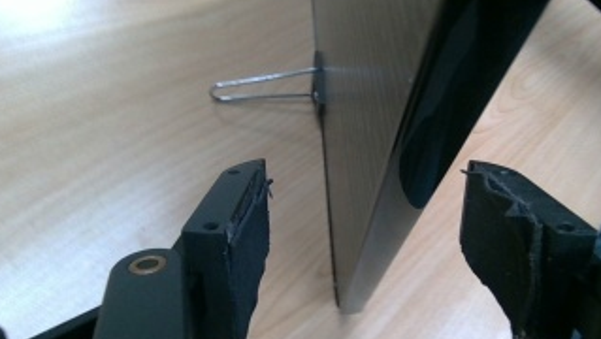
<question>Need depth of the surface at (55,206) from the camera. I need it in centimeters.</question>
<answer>21.2 centimeters.</answer>
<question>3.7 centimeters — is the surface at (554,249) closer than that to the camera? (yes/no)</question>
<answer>No.</answer>
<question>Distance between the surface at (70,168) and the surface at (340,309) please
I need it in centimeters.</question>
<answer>16.4 centimeters.</answer>
